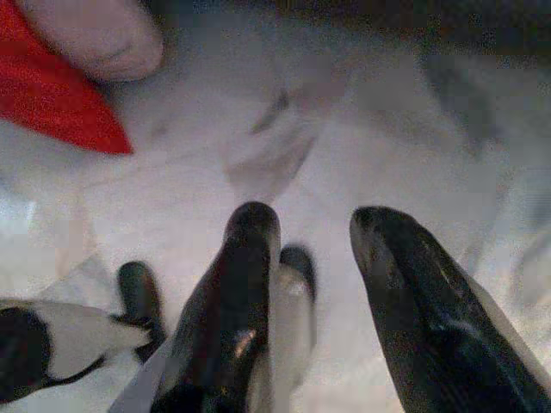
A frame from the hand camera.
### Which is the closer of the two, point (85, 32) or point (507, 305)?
Should be point (85, 32).

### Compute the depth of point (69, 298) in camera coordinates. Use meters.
I'd estimate 0.66 meters.

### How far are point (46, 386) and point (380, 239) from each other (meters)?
They're about 0.40 meters apart.

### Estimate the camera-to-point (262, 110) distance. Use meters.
About 0.66 meters.

